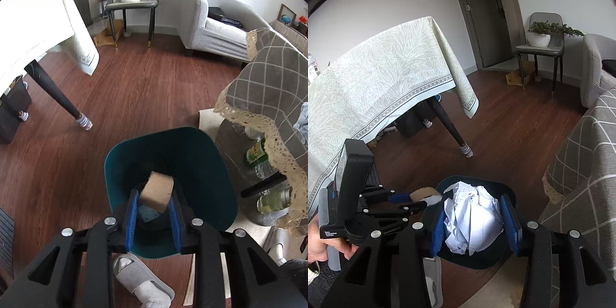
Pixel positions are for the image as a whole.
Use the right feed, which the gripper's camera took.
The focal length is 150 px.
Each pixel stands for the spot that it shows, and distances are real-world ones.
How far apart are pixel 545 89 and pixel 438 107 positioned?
45.06 inches

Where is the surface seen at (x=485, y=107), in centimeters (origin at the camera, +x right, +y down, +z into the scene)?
(19.1, -38.4, 115.0)

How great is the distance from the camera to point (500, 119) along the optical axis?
0.991m

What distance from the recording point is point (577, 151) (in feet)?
0.477

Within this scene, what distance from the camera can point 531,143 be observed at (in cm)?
76.8

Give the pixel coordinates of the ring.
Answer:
(426,193)

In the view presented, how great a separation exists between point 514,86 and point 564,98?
53.8 cm

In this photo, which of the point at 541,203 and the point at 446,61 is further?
the point at 541,203

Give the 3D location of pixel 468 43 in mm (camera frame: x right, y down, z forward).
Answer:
(55, -1663, 1713)

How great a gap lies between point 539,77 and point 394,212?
1.729 metres

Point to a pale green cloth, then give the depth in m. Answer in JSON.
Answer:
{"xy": [369, 78], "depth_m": 0.309}

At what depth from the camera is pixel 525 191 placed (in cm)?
59.6

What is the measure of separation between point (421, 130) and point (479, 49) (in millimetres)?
1656

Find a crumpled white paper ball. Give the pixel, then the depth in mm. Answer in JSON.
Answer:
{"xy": [473, 220], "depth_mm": 90}

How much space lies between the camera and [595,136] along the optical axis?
0.090 meters

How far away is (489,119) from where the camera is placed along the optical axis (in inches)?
40.48

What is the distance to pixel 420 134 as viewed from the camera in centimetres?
115.9

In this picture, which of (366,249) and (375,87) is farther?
(375,87)

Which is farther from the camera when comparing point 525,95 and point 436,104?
point 525,95

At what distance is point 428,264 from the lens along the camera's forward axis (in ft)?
1.466
